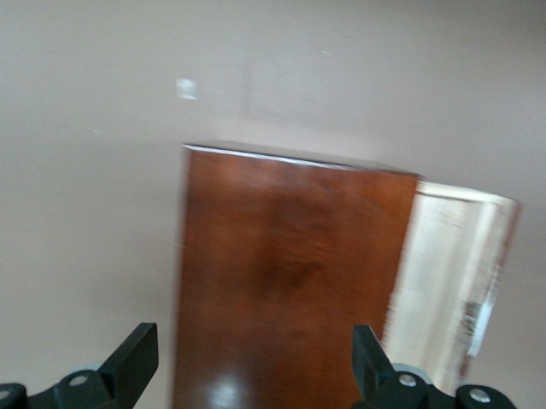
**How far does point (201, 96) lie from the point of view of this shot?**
about 53.8 cm

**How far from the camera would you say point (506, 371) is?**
about 65.3 cm

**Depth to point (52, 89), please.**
about 53.3 cm

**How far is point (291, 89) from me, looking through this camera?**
about 53.6 cm

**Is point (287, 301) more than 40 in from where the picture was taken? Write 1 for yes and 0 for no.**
0

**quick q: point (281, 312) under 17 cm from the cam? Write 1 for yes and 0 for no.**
0

